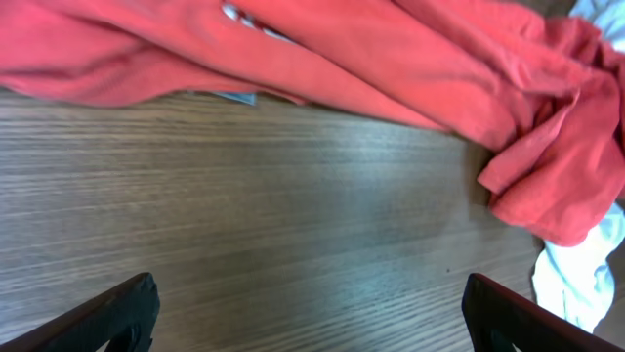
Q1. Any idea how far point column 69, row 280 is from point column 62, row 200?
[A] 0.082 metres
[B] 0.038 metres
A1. B

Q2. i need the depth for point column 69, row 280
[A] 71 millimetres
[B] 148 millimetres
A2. B

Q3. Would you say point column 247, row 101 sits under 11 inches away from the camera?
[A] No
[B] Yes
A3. B

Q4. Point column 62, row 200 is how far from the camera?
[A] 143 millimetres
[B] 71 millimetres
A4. A

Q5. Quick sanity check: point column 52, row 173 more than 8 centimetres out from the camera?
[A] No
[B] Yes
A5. B

